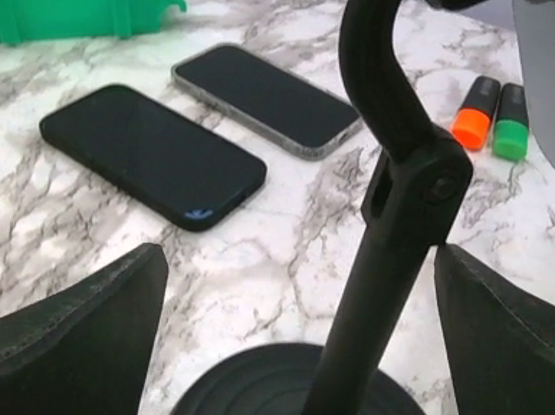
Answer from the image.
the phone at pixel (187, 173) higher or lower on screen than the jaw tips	Higher.
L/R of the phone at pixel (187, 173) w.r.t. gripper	Left.
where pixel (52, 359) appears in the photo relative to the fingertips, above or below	Below.
